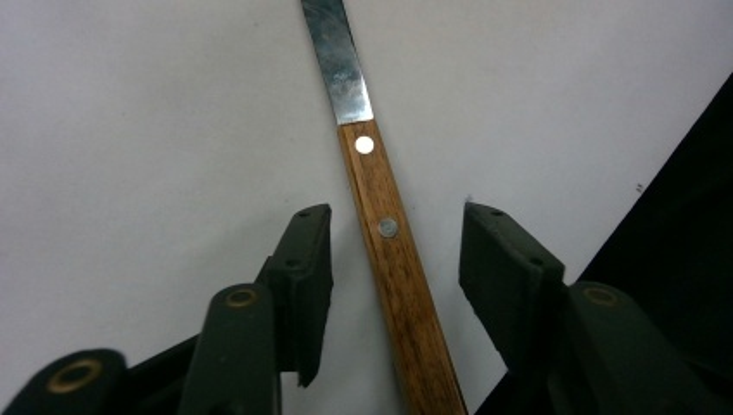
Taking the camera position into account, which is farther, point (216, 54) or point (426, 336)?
point (216, 54)

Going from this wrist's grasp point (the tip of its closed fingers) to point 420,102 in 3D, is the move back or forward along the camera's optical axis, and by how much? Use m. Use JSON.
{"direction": "forward", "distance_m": 0.021}

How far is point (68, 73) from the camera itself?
127 mm

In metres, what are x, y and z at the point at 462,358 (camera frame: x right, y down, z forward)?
(0.030, 0.048, 0.119)

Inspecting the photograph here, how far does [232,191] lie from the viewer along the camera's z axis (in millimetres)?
124

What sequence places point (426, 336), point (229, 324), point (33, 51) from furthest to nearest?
point (33, 51) > point (426, 336) > point (229, 324)

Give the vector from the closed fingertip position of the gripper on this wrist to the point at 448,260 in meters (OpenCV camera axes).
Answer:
(0.018, 0.010, 0.011)

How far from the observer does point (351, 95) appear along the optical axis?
12.8 centimetres

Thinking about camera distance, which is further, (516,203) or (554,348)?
(516,203)

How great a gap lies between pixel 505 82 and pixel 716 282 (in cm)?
10.0

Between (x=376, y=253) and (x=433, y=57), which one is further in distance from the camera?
(x=433, y=57)

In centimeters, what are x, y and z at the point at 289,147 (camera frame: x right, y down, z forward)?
(-2.6, -2.0, 12.8)

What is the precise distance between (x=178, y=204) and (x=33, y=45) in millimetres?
77

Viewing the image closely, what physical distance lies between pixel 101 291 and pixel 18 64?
8.3 cm

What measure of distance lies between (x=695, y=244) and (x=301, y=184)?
0.139m

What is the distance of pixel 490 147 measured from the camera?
0.133 metres

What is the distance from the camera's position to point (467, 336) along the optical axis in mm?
120

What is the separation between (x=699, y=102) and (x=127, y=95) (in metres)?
0.209

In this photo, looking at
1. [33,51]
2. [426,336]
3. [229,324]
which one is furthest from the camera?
[33,51]

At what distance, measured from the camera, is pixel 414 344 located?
0.347ft

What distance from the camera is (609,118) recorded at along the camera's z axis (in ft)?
0.454

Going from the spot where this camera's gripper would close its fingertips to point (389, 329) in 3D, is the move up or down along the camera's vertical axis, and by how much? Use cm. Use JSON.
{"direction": "down", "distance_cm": 2.8}

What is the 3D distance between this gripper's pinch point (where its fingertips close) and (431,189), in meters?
0.024

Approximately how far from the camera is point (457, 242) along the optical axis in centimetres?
12.6

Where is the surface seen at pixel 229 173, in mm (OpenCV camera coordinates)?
(-46, -11, 125)

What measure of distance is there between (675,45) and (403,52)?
0.354 feet

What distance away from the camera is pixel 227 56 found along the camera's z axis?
13.2 cm
